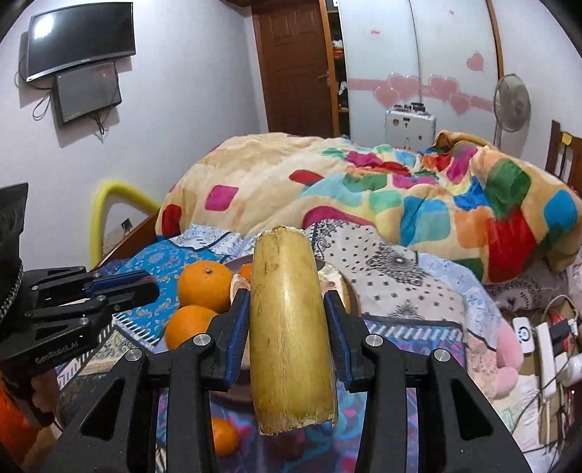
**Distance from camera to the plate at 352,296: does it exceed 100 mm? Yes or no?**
yes

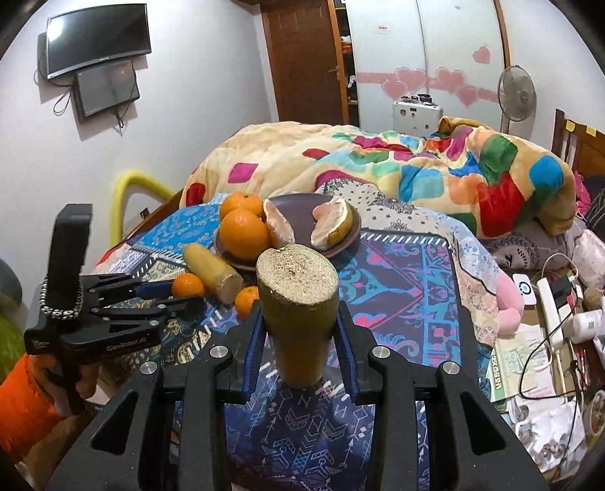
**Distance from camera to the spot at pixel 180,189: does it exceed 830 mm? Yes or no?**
yes

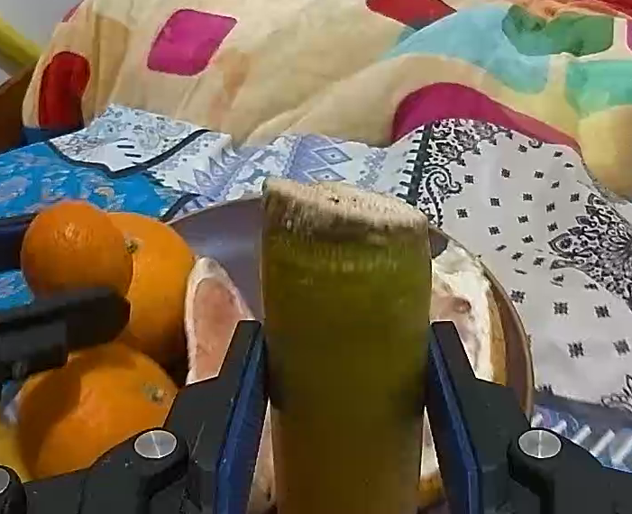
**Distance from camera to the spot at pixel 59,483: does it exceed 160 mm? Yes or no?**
no

